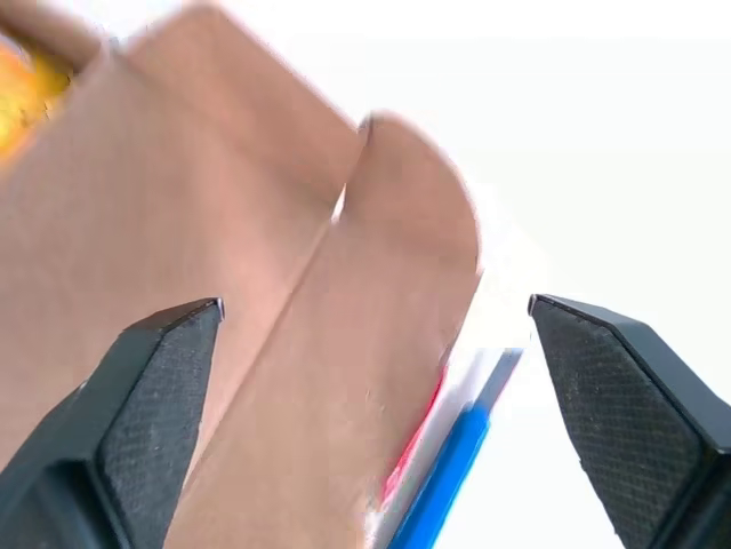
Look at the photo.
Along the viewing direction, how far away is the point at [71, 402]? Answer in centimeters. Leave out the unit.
6.0
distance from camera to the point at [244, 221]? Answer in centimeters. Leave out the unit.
18.8
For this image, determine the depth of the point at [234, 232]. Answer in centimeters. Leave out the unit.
18.3
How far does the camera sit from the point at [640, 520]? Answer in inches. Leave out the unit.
2.6
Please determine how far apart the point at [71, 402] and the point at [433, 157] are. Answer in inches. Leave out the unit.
6.0
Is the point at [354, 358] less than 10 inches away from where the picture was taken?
yes
